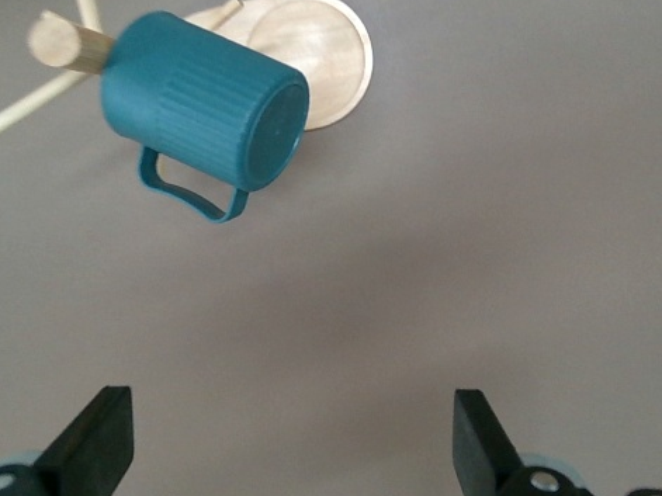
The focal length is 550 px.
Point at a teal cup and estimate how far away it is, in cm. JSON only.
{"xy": [200, 99], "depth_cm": 29.8}
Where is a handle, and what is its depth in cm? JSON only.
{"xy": [149, 173], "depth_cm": 40.9}
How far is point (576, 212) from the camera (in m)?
0.576
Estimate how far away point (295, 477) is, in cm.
61.2
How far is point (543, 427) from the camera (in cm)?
61.1
